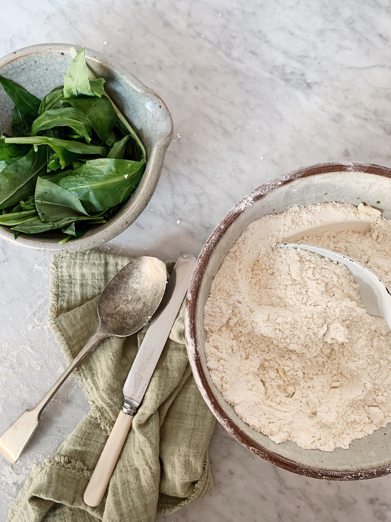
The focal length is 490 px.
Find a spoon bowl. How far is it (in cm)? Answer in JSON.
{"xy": [132, 296], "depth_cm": 43.9}
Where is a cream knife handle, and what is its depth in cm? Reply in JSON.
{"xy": [108, 460], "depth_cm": 43.5}
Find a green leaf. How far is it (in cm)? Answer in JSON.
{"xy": [62, 147], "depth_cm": 39.1}
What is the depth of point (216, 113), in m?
0.46
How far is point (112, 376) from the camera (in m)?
0.44
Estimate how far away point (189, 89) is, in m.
0.46
